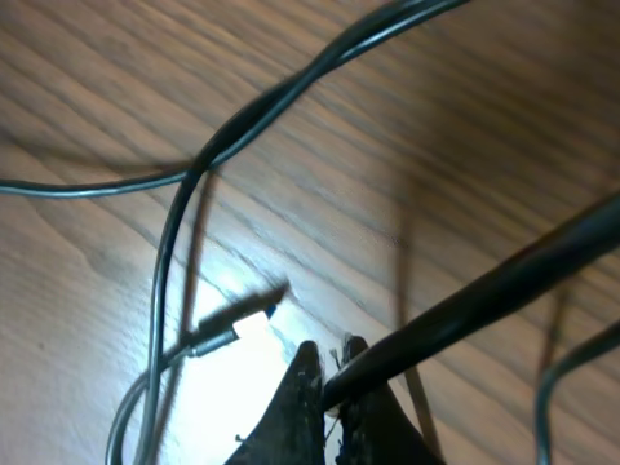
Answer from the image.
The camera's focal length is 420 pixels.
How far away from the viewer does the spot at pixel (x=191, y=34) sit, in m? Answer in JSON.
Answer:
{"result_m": 0.137}
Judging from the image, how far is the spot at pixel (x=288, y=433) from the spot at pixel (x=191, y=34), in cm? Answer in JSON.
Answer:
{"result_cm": 12.6}
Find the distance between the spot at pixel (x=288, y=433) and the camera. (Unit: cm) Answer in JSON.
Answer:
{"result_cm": 6.1}
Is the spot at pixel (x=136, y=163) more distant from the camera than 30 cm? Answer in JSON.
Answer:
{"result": false}
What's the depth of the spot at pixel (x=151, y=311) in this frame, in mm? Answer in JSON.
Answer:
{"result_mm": 156}
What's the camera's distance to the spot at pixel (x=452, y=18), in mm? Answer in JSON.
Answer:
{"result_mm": 125}
